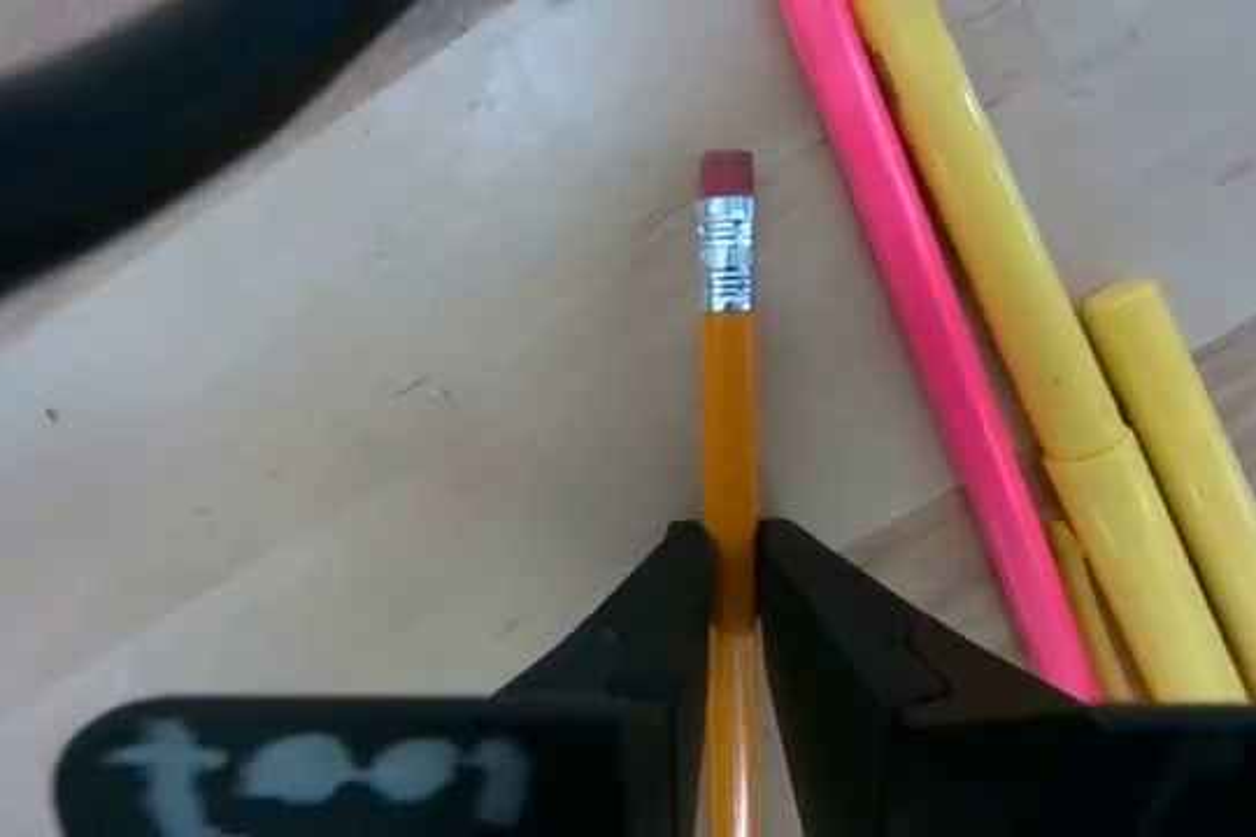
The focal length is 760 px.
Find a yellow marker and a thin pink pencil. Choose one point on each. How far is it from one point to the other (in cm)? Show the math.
Yellow marker: at (1129, 324), depth ~ 9.9 cm
Thin pink pencil: at (1022, 549), depth ~ 10.3 cm
Gap in the image plane ~ 3.3 cm
Depth gap = 10.3 - 9.9 = 0.4 cm
Total distance = sqrt(gap in the image plane**2 + depth gap**2) = sqrt(3.3**2 + 0.4**2) = 3.3 cm
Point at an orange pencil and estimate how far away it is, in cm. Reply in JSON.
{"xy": [726, 173], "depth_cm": 9.4}
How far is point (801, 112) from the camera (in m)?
0.098
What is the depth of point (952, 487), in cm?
10.6
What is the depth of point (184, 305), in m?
0.104
